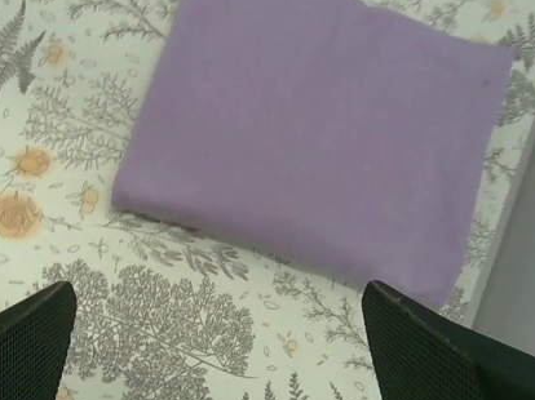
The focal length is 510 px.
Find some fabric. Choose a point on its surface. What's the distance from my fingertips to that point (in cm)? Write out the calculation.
Where the fingertips would meet: at (217, 292), depth ≈ 14.9 cm
Fabric: at (315, 125), depth ≈ 36.2 cm
Forward = object depth − fingertip depth = 36.2 − 14.9 = 21.3 cm
Right of the fingertips ≈ 6.8 cm
Down from the fingertips ≈ -9.2 cm
Total distance = √(forward² + right² + down²) = √(21.3² + 6.8² + (-9.2)²) = 24.2 cm
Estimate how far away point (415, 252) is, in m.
0.356
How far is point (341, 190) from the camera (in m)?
0.354
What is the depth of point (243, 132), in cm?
34.9
